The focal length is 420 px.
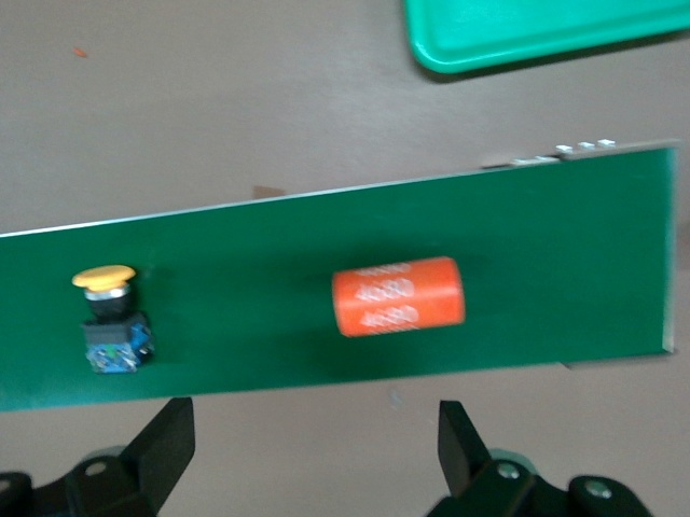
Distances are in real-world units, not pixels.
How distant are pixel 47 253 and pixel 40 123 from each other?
0.140 m

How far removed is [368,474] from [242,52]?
1.367 feet

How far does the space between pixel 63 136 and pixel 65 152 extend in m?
0.014

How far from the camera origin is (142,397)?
340mm

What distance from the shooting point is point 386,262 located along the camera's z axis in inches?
12.05

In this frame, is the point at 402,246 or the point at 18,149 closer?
the point at 402,246

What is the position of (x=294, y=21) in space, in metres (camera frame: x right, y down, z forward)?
(-0.044, -0.198, 0.343)

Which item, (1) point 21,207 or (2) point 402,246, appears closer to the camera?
(2) point 402,246

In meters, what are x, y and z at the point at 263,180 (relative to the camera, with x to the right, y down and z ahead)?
(-0.075, -0.071, 0.372)

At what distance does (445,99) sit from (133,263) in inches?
11.15

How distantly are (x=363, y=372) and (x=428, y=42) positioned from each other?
0.262 metres

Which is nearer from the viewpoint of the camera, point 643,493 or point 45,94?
point 45,94

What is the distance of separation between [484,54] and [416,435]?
0.346 meters

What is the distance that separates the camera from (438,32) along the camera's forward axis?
334 mm

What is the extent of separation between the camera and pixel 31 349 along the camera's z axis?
0.338 m

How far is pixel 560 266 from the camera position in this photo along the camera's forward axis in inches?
11.77

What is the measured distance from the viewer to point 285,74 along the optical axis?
0.352 meters

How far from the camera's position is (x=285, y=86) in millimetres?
354

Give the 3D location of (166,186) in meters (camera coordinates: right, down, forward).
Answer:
(-0.166, -0.067, 0.380)

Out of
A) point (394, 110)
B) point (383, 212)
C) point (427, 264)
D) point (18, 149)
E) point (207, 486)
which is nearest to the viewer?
point (427, 264)

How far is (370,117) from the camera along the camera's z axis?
354mm

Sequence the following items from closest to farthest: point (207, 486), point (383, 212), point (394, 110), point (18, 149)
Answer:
point (383, 212) < point (394, 110) < point (18, 149) < point (207, 486)

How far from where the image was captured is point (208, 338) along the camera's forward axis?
1.072ft
